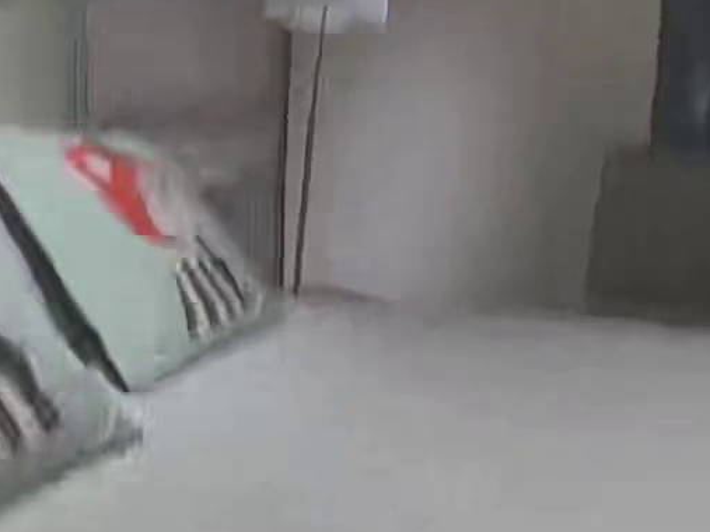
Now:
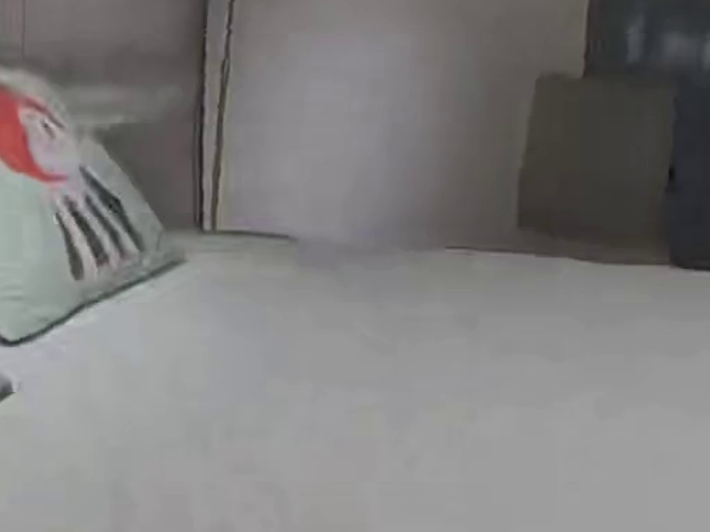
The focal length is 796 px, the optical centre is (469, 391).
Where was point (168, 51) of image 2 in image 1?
[253, 115]
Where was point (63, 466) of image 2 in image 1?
[201, 505]
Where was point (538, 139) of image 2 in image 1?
[609, 207]
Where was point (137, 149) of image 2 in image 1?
[224, 205]
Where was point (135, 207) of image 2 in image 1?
[241, 270]
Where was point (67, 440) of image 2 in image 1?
[201, 482]
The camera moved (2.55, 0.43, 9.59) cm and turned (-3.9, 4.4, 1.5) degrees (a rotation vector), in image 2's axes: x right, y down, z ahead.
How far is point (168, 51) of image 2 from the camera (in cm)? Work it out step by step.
Match in image 1: (253, 115)
Lens distortion: too large to triangulate
Depth ≈ 230.3 cm
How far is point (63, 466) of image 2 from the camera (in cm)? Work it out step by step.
Match in image 1: (201, 505)
Lens distortion: too large to triangulate
Depth ≈ 53.9 cm
